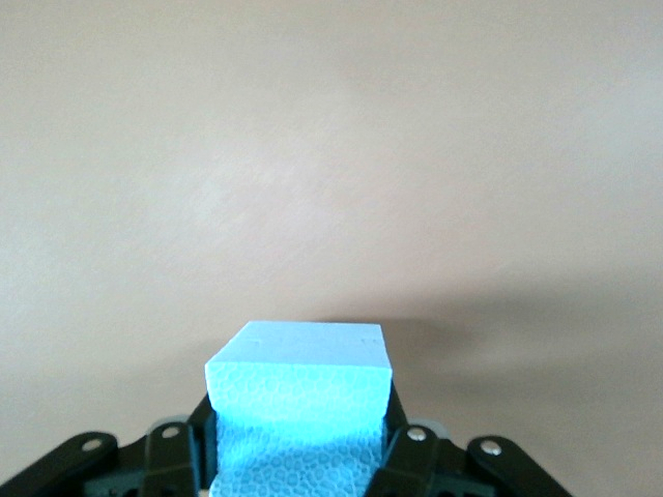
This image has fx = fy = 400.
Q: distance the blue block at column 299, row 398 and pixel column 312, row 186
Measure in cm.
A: 14.7 cm
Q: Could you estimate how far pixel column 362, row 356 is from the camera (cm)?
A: 13.7 cm
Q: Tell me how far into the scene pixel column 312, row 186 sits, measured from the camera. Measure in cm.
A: 24.5 cm
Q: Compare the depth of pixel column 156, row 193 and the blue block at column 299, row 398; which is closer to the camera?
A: The blue block at column 299, row 398
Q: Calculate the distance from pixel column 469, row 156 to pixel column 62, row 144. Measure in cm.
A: 25.8 cm
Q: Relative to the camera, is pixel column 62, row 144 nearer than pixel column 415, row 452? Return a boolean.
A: False
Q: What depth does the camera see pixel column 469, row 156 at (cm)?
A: 23.8 cm
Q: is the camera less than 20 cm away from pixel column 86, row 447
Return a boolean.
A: True
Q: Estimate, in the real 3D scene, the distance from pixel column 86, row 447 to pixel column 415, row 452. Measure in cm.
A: 8.7 cm
